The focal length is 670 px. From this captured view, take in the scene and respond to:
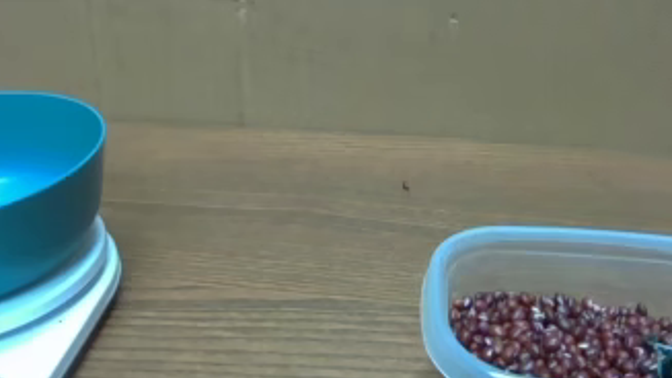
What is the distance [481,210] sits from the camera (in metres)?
0.51

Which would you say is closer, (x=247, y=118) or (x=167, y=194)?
(x=167, y=194)

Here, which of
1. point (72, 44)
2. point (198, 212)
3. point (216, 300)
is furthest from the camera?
point (72, 44)

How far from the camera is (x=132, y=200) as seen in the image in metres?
0.52

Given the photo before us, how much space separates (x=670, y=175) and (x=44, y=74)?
584 mm

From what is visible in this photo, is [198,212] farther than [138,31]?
No

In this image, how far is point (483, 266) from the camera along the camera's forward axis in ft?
1.12

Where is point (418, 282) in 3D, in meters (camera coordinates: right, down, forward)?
(0.052, 0.059, 0.428)

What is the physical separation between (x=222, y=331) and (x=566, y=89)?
37.7 centimetres

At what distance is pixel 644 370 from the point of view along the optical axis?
0.982ft

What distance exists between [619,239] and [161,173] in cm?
36.1

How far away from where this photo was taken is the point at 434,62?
23.37 inches

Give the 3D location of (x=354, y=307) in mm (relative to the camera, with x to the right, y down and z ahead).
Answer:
(11, 70, 405)

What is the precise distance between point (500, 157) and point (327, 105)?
0.16 m

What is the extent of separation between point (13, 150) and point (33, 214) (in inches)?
5.19

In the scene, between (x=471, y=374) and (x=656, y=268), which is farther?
(x=656, y=268)

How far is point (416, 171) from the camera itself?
0.56 m

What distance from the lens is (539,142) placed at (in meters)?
0.61

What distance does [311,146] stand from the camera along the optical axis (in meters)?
0.61

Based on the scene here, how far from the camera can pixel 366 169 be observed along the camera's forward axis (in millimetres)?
565

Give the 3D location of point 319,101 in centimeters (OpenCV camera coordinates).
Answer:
(-1.6, -8.3, 62.5)

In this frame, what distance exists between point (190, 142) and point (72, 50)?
0.15 m

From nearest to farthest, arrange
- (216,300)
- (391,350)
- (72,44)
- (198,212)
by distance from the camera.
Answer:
(391,350) < (216,300) < (198,212) < (72,44)
